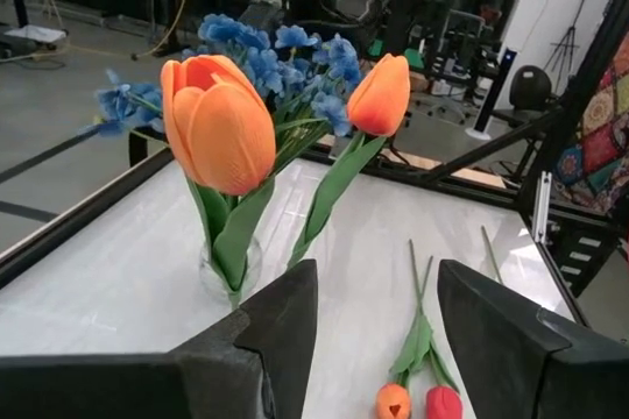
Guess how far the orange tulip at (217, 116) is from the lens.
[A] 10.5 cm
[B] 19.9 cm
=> A
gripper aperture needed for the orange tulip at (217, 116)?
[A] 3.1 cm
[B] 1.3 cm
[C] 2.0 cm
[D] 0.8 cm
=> A
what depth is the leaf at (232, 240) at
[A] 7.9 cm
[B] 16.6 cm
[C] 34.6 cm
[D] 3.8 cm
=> B
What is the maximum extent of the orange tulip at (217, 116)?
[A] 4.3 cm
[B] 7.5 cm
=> A
